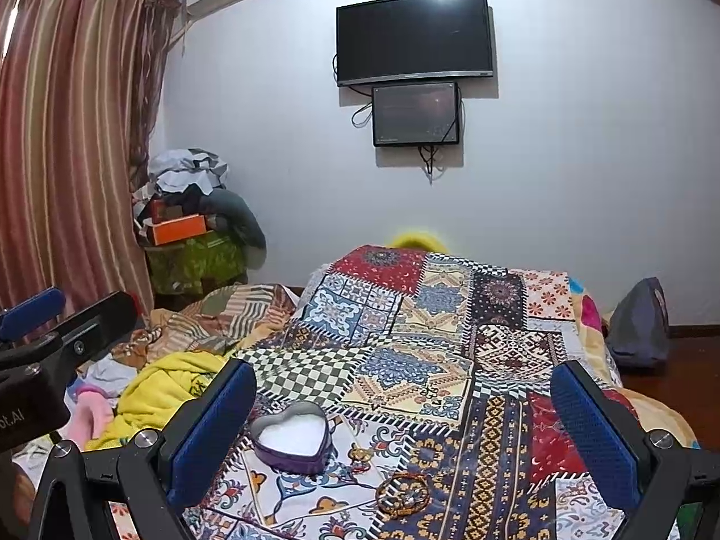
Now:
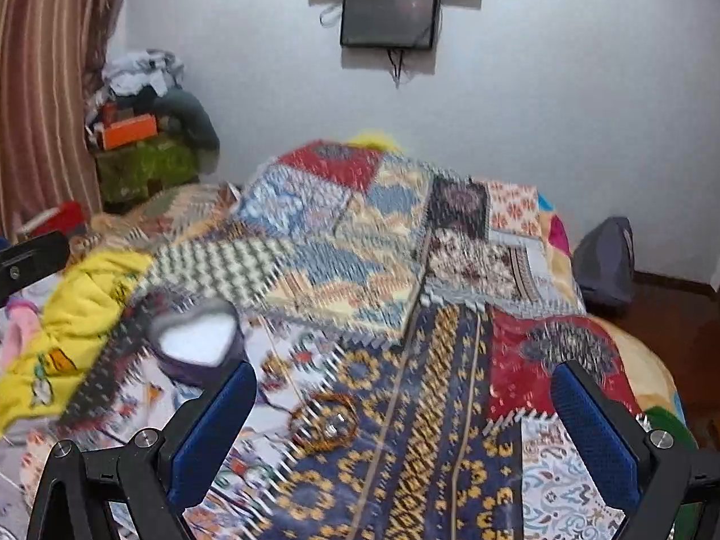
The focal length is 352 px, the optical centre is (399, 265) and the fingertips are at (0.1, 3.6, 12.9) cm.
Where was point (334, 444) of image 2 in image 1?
[412, 510]
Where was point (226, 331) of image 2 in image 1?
[317, 430]
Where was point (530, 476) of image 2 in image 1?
[562, 519]
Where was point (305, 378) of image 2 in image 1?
[385, 462]
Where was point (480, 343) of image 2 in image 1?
[522, 425]
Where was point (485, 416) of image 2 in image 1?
[528, 481]
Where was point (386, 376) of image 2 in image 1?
[450, 457]
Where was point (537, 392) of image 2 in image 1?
[568, 458]
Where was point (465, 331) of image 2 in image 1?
[510, 416]
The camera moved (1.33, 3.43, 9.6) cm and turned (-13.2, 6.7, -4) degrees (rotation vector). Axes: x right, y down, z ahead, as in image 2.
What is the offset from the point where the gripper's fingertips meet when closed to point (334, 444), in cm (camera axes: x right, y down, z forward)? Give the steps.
Match in image 1: (412, 510)
Lens distortion: too large to triangulate
Estimated depth ≈ 25.6 cm
Right of the camera ≈ -5.3 cm
Down from the camera ≈ 14.6 cm
From the fingertips = (right, down, depth) - fingertips = (-5.3, 14.6, 25.6) - (0.1, 3.6, 12.9) = (-5.4, 11.0, 12.7) cm
Between the fingers? no
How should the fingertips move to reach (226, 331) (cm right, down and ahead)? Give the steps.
Match in image 1: (317, 430)
Lens distortion: too large to triangulate
Estimated depth ≈ 31.5 cm
Right of the camera ≈ -17.2 cm
Down from the camera ≈ 6.5 cm
From the fingertips = (right, down, depth) - fingertips = (-17.2, 6.5, 31.5) - (0.1, 3.6, 12.9) = (-17.3, 2.9, 18.6) cm
Between the fingers? no
